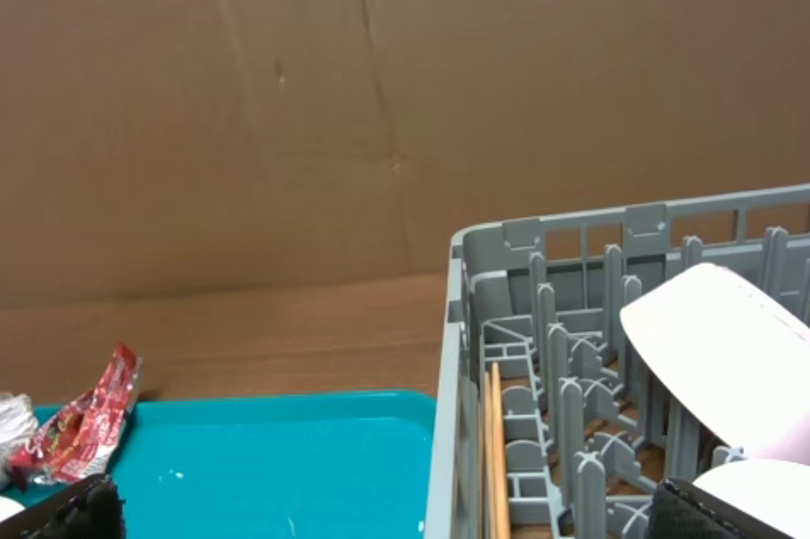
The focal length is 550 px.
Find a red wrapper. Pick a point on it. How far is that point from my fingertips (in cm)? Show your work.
Where the fingertips would meet: at (382, 506), depth: about 9.5 cm
Red wrapper: at (68, 449), depth: about 42.1 cm
Forward = object depth - fingertip depth = 42.1 - 9.5 = 32.6 cm
Right of the fingertips: about -24.1 cm
Down from the fingertips: about 7.7 cm
Distance = sqrt(forward^2 + right^2 + down^2) = sqrt(32.6^2 + (-24.1)^2 + 7.7^2) = 41.3 cm
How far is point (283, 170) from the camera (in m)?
0.616
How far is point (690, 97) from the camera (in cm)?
50.9
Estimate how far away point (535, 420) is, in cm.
35.5
